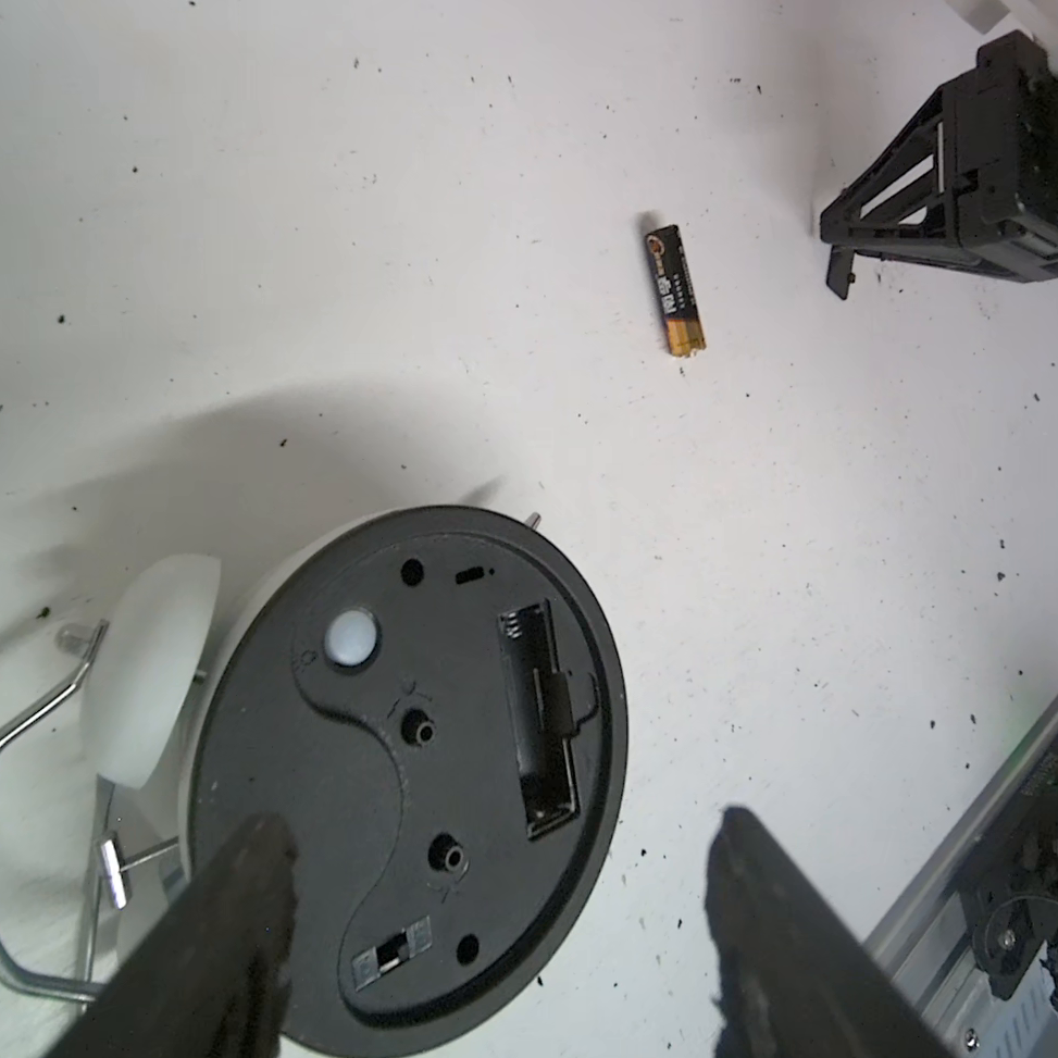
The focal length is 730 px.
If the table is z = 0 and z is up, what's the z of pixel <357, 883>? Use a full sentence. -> Pixel <357, 883> is 2.2 in above the table.
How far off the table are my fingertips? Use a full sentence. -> The fingertips are 5.2 in off the table.
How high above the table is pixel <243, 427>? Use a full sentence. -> Pixel <243, 427> is 0.0 in above the table.
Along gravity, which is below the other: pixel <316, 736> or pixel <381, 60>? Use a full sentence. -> The one that's lower is pixel <381, 60>.
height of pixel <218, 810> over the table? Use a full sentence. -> Measured up from the table, pixel <218, 810> is at 2.2 in.
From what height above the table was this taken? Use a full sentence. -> The camera is 8.6 in above the table.
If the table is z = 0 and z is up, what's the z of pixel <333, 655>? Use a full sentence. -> Relative to the table, the height of pixel <333, 655> is 2.1 in.
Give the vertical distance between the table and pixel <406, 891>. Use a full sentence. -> Relative to the table, the height of pixel <406, 891> is 2.1 in.
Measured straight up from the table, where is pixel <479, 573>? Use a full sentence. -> Measured up from the table, pixel <479, 573> is at 2.1 in.
